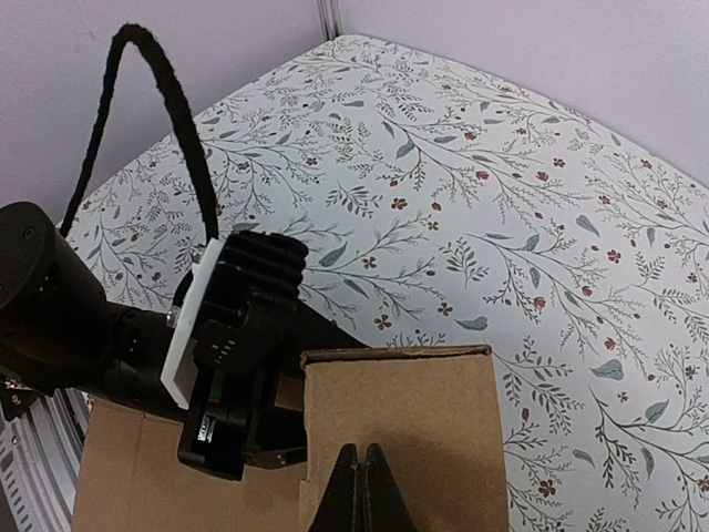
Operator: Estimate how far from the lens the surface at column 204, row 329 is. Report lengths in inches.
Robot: 4.1 inches
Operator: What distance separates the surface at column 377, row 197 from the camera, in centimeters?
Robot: 40.0 centimeters
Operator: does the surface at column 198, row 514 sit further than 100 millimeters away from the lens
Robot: yes
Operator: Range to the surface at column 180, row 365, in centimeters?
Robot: 12.0 centimeters
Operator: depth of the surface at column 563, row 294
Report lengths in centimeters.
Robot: 31.2 centimeters
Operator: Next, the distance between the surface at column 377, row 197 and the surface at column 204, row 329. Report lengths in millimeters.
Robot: 317 millimeters
